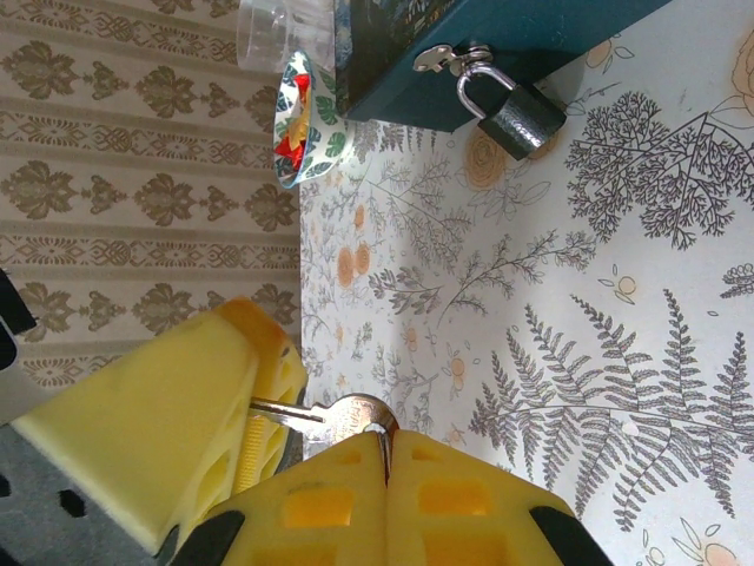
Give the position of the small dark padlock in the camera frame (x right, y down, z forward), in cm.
(6.6, -7.3, 21.1)
